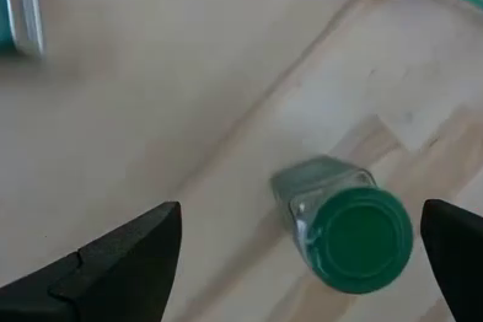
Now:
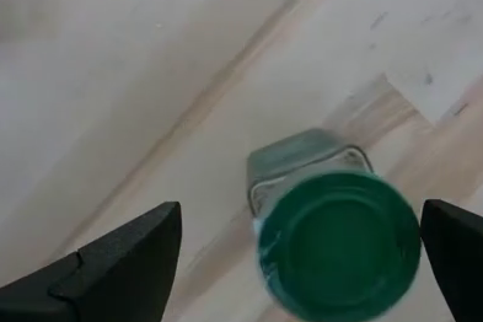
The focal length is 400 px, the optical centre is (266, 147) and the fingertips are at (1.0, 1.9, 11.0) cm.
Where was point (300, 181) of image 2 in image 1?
[334, 193]
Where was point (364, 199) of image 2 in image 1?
[378, 206]
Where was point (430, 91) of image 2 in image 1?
[410, 128]
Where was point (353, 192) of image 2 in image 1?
[370, 201]
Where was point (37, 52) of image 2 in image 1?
[100, 88]
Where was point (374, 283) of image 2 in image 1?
[384, 262]
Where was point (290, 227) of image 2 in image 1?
[328, 225]
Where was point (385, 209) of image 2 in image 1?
[392, 212]
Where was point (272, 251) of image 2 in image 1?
[316, 241]
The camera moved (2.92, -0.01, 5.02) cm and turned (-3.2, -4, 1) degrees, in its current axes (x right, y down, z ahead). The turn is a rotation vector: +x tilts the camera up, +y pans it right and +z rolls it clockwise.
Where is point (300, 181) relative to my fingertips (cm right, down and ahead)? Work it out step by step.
Same point in image 1: (334, 193)
Lens distortion: small
Without the rotation = (334, 193) rotated by (3.2, 4, -1) degrees = (363, 170)
Disparity in x = 363 - 300 = 63 px
Pixels from centre = 363 - 266 = 97 px
Depth = (focal length * move right - pixels from centre * move ahead) / disparity = (400 * 2.92 - 97 * 5.02) / 63 = (1168 - 486.94) / 63 = 681.06 / 63 = 10.8 cm
Right of the camera = (x - centre x) * depth / focal length = (300 - 266) * 10.8 / 400 = 0.9 cm
Down from the camera = (y - centre y) * depth / focal length = (181 - 147) * 10.8 / 400 = 0.9 cm
From the fingertips = (right, down, depth) - fingertips = (0.9, 0.9, 10.8) - (1.0, 1.9, 11.0) = (-0.1, -1.0, -0.2) cm
Between the fingers? yes
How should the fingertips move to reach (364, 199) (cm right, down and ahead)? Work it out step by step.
Same point in image 1: (378, 206)
Lens distortion: small
Without the rotation = (378, 206) rotated by (3.2, 4, -1) degrees = (409, 182)
Disparity in x = 409 - 364 = 45 px
Pixels from centre = 409 - 266 = 143 px
Depth = (focal length * move right - pixels from centre * move ahead) / disparity = (400 * 2.92 - 143 * 5.02) / 45 = (1168 - 717.86) / 45 = 450.14 / 45 = 10.0 cm
Right of the camera = (x - centre x) * depth / focal length = (364 - 266) * 10.0 / 400 = 2.5 cm
Down from the camera = (y - centre y) * depth / focal length = (199 - 147) * 10.0 / 400 = 1.3 cm
From the fingertips = (right, down, depth) - fingertips = (2.5, 1.3, 10.0) - (1.0, 1.9, 11.0) = (1.5, -0.6, -1.0) cm
Between the fingers? yes
